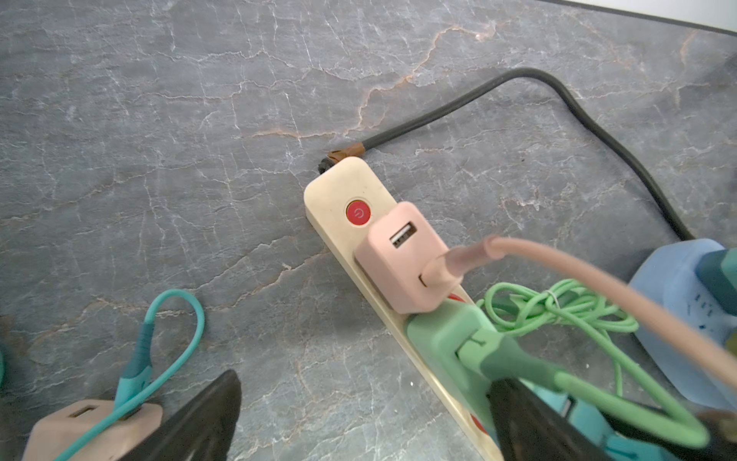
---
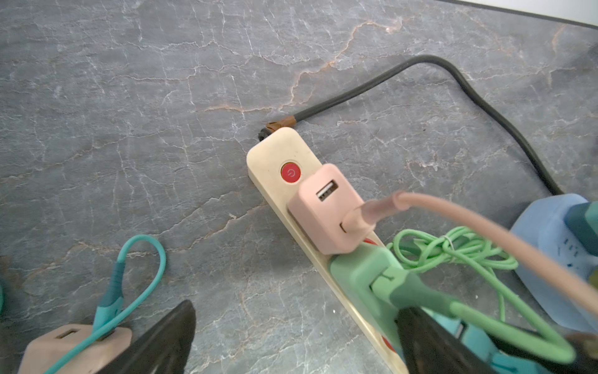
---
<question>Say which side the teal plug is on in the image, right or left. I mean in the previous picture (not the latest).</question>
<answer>Left</answer>
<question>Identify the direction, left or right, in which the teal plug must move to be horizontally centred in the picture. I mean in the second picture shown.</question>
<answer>Right</answer>
